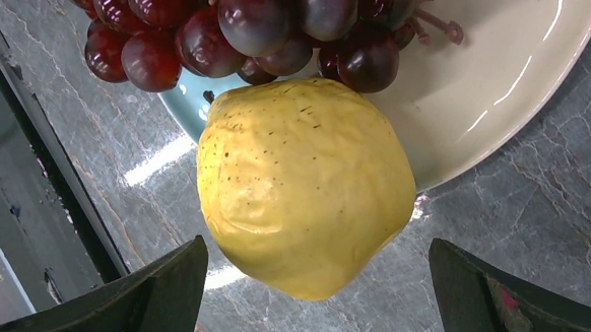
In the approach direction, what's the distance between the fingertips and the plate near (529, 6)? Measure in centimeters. 5
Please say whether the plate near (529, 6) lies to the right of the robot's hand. Yep
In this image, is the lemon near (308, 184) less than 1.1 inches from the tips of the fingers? Nope
